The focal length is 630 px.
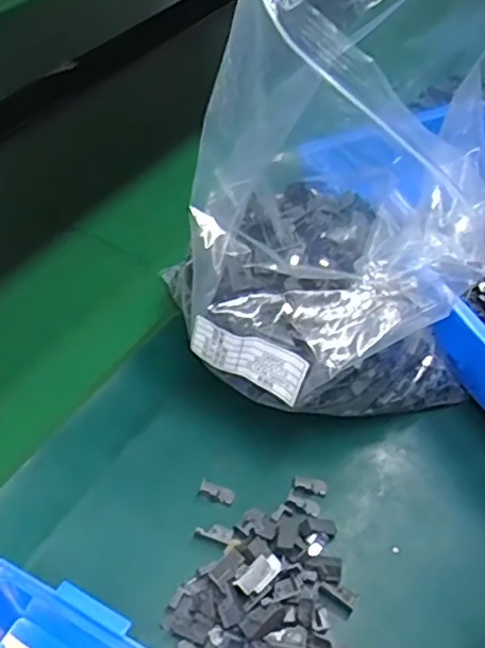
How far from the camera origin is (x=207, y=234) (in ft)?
1.15

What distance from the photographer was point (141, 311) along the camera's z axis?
1.618 feet

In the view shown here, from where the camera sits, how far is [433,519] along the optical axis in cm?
40.8

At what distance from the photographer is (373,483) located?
1.370 feet

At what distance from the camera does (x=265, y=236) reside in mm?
418

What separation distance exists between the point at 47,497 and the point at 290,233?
0.23m

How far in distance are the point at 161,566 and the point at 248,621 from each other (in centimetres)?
6.6

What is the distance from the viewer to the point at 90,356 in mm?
464

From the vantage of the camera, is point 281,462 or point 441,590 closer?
point 441,590

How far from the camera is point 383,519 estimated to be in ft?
1.32

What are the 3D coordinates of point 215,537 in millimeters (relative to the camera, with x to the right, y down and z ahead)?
(-16, 128, 375)

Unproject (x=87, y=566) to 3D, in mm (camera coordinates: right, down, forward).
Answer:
(-91, 142, 367)

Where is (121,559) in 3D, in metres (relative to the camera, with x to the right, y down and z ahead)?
(-0.072, 0.140, 0.373)

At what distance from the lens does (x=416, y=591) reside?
1.233 ft

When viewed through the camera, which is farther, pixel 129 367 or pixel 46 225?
pixel 46 225

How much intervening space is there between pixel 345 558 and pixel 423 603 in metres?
0.05

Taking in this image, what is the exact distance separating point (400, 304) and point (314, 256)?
0.08 metres

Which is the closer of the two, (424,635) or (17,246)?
(424,635)

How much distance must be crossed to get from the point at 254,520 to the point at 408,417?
0.14 metres

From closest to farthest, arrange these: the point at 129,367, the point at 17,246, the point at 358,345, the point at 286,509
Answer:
the point at 358,345 → the point at 286,509 → the point at 129,367 → the point at 17,246

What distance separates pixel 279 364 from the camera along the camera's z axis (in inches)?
14.42

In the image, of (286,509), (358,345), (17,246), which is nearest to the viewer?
(358,345)

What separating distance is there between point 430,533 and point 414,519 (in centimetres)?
1.2
